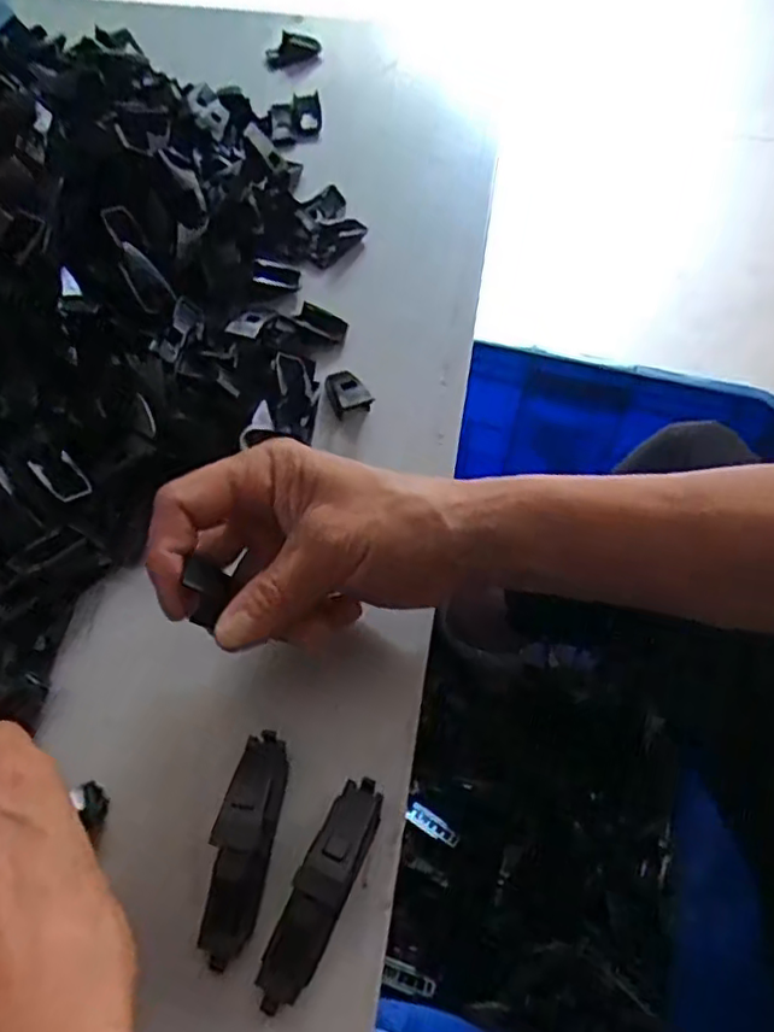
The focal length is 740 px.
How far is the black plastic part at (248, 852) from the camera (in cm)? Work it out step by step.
Edges: (265, 730), (213, 971)
Real size ≈ 9.3 cm
Apparent size = √((265 − 213)² + (971 − 730)²) = 247 px
Depth = focal length × real size / apparent size = 740 × 9.3 / 247 = 27.9 cm
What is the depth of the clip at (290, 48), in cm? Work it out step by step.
Edges: (267, 50), (321, 50)
Real size ≈ 4.2 cm
Apparent size = 321 − 267 = 54 px
Depth = focal length × real size / apparent size = 740 × 4.2 / 54 = 57.6 cm
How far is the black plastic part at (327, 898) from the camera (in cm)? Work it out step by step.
Edges: (369, 779), (266, 1015)
Real size ≈ 9.4 cm
Apparent size = √((369 − 266)² + (1015 − 779)²) = 257 px
Depth = focal length × real size / apparent size = 740 × 9.4 / 257 = 27.1 cm
